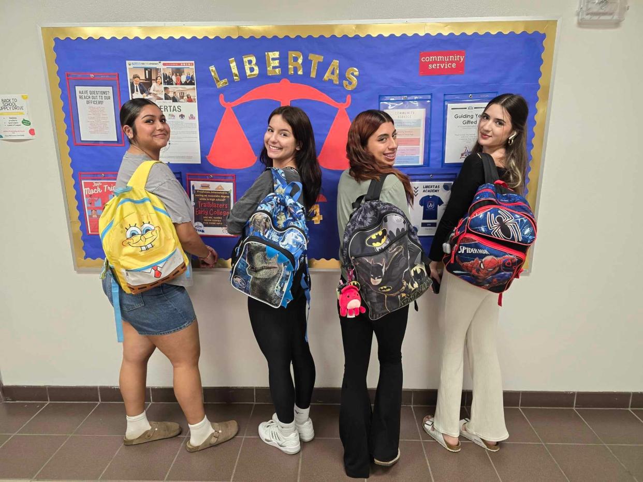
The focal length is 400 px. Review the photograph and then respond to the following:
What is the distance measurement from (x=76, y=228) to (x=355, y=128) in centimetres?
150

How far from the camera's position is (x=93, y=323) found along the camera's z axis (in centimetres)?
220

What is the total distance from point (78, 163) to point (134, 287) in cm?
82

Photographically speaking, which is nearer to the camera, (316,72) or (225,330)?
(316,72)

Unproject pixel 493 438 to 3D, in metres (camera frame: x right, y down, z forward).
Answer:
(0.82, 0.94, 1.91)

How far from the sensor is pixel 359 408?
168 centimetres

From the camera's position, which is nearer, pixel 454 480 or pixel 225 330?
pixel 454 480

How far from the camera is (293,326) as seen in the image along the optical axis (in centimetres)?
173

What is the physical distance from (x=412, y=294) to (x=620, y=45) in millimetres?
1502

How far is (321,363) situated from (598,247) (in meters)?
1.54

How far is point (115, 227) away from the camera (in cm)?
153

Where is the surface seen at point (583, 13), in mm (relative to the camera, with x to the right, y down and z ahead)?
(1144, -997, 1764)

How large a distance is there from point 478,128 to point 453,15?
0.53 m

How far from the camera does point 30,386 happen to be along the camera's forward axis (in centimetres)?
228

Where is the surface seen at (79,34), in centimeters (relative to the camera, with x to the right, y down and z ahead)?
(-110, -94, 184)

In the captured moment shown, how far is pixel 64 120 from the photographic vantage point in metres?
1.93

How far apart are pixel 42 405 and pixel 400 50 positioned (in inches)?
105

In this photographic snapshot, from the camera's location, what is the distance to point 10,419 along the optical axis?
7.04ft

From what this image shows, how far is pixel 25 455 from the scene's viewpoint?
1.90m

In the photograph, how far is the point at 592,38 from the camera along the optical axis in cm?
181
